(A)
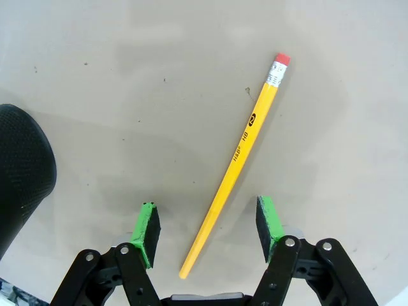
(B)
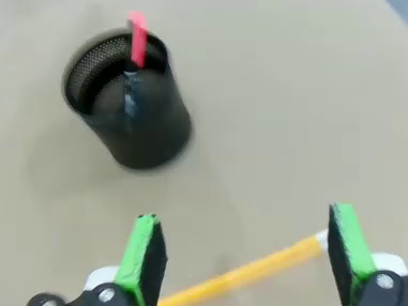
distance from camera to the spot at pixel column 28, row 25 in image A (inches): 3.5
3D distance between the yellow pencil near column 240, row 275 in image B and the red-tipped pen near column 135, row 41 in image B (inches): 7.7
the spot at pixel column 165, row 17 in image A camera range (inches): 3.8
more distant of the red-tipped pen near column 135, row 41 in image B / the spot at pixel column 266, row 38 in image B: spot at pixel column 266, row 38 in image B
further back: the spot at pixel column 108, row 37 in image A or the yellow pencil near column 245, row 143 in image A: yellow pencil near column 245, row 143 in image A
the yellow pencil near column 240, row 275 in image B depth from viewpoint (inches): 11.6
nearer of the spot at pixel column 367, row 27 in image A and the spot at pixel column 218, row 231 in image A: spot at pixel column 367, row 27 in image A
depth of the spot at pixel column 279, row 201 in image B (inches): 12.4
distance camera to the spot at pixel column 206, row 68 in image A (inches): 4.3
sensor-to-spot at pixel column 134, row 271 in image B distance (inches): 4.4
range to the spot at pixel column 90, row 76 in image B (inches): 11.6
